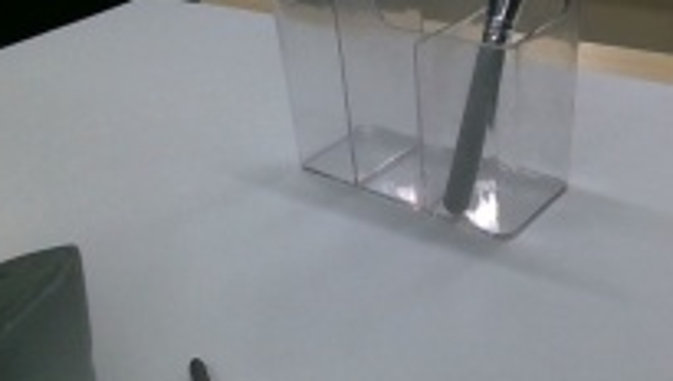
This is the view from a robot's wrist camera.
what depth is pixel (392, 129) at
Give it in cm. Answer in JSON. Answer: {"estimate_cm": 31.1}
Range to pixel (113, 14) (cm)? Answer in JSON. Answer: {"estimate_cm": 67.3}
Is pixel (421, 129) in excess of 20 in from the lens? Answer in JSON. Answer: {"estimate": false}
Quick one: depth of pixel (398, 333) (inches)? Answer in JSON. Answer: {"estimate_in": 10.1}
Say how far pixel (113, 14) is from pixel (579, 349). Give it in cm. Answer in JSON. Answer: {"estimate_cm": 56.4}
